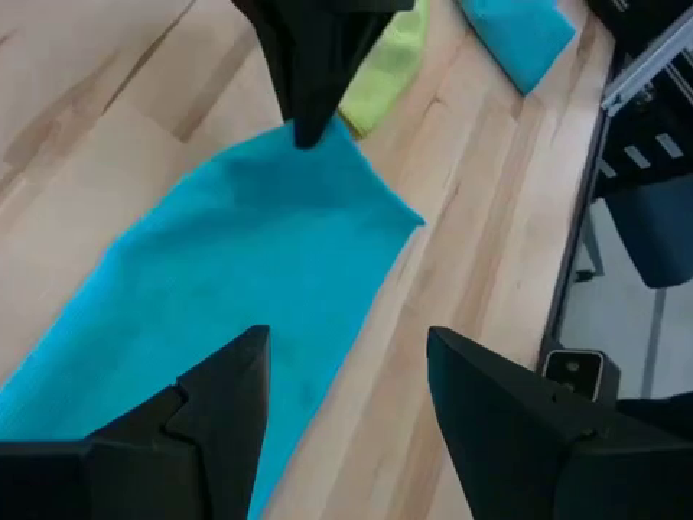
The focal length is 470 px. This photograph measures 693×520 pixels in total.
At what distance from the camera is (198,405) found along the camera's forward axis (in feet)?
0.21

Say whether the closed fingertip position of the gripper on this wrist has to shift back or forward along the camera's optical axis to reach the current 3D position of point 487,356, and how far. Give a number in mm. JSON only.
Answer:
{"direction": "back", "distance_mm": 20}

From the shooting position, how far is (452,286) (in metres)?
0.36

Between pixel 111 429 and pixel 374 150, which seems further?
pixel 374 150

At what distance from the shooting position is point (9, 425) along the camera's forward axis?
19.3cm

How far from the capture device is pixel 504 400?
73mm

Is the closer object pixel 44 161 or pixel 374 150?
pixel 44 161

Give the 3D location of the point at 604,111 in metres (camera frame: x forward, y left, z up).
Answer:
(0.523, -0.274, 0.158)

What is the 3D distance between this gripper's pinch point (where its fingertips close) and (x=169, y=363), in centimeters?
15.8

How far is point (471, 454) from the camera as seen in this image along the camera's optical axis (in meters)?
0.09

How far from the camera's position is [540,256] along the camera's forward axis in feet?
1.38

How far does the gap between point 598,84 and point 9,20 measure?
1.772 ft

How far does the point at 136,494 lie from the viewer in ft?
0.13

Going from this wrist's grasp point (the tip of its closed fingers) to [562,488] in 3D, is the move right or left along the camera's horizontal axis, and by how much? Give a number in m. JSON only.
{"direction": "right", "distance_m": 0.027}

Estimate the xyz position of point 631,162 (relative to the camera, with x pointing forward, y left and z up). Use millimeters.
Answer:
(682, -395, 136)

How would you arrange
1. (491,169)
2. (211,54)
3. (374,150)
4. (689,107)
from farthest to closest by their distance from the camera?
(689,107), (491,169), (374,150), (211,54)

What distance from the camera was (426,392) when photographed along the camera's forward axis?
32.8 cm

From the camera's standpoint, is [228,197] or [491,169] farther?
[491,169]

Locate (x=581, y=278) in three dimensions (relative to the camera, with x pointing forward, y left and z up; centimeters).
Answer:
(188.3, -90.3, -7.0)

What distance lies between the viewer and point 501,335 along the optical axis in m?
0.38

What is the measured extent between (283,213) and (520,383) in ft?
0.74

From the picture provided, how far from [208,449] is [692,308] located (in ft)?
9.43

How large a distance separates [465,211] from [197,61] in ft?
0.74

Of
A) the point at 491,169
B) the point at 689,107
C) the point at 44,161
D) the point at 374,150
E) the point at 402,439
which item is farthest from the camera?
the point at 689,107

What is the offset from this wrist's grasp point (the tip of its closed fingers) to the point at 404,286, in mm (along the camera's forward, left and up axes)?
(223, -39, 1)

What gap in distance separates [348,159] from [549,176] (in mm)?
234

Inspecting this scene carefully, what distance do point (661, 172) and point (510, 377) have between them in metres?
0.74
